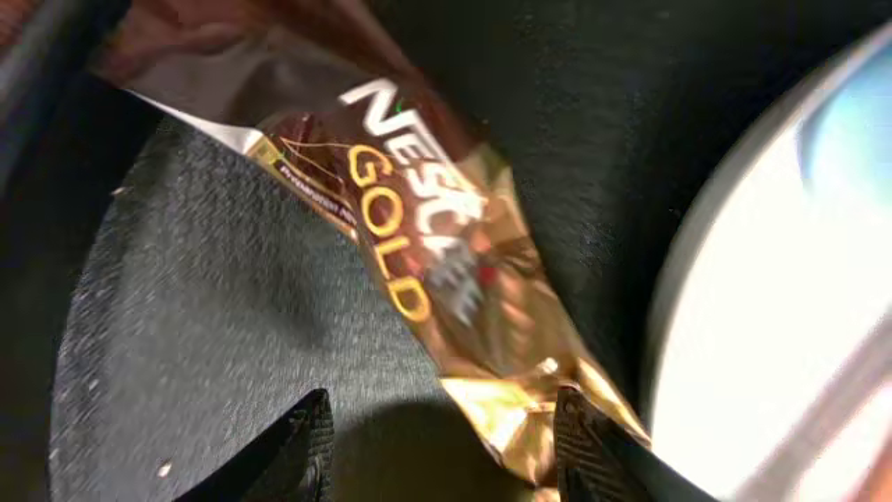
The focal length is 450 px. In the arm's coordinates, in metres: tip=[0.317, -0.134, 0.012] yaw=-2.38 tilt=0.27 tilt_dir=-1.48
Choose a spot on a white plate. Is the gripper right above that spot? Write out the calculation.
White plate: pixel (754, 321)
Spot straight below the gripper: (430, 370)
Gap right in the picture ~ 0.091 m
Gap up in the picture ~ 0.007 m
Picture right, in the arm's axes = (cos(yaw), sin(yaw)) = (cos(-2.38), sin(-2.38)) = (-0.724, -0.690)
Picture up, in the arm's axes = (-sin(yaw), cos(yaw)) = (0.690, -0.724)
Move = gap right * picture right + gap up * picture up = 0.091 * (-0.724, -0.690) + 0.007 * (0.690, -0.724) = (-0.061, -0.068) m
New position = tip + move = (0.317, -0.134) + (-0.061, -0.068) = (0.256, -0.202) m
Distance to move = sqrt((-0.061)**2 + (-0.068)**2) = 0.091 m
Lined up (within 0.02 m)? 0.091 >= 0.02, so no
